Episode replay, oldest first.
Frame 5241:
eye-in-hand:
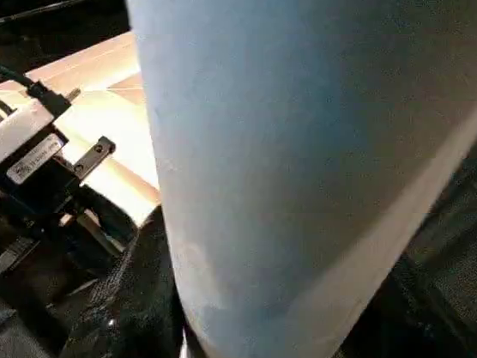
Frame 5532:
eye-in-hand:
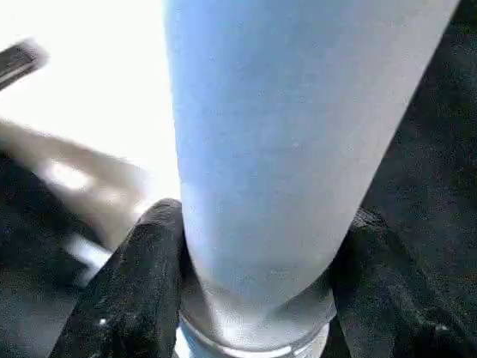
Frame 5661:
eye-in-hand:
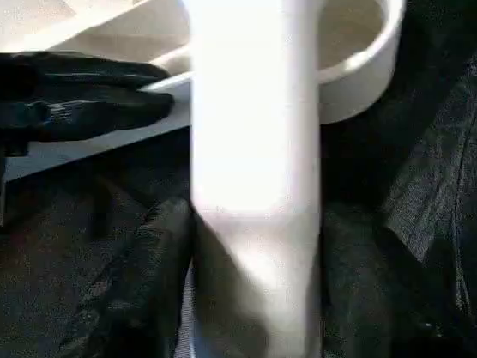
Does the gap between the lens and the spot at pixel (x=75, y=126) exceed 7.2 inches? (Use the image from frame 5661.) no
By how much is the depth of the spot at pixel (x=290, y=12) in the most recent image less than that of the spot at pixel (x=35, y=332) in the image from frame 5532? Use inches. 1.5 inches
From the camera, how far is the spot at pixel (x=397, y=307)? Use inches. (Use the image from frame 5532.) roughly 2.5 inches
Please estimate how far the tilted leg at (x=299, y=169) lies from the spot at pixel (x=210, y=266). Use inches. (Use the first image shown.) roughly 1.1 inches
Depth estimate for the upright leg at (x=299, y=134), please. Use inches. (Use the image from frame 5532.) roughly 2.1 inches
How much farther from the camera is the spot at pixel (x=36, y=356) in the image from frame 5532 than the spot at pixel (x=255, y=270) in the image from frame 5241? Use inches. 2.8 inches
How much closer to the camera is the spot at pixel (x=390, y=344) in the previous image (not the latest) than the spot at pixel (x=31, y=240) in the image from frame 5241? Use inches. 6.6 inches
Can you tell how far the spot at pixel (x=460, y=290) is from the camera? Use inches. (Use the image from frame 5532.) roughly 6.5 inches
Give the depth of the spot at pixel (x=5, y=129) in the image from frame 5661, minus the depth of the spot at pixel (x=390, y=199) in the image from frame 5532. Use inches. -2.7 inches
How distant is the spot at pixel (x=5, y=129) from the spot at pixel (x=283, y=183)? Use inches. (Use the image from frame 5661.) roughly 4.3 inches
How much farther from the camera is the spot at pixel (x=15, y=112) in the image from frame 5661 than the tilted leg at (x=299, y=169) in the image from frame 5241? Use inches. 3.2 inches
